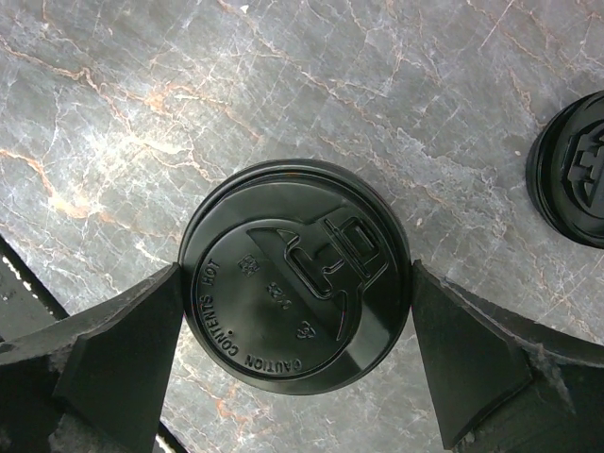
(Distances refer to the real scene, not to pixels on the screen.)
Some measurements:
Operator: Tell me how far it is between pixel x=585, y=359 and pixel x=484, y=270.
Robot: Approx. 8.5 in
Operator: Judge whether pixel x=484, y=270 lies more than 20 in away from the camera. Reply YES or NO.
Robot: NO
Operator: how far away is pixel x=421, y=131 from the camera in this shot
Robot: Approx. 10.0 in
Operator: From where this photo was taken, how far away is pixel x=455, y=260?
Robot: Approx. 10.5 in
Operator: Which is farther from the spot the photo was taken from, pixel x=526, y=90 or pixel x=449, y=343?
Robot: Pixel x=526, y=90
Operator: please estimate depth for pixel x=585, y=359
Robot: Approx. 2.6 in
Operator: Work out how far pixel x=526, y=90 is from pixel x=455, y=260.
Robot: Approx. 4.5 in
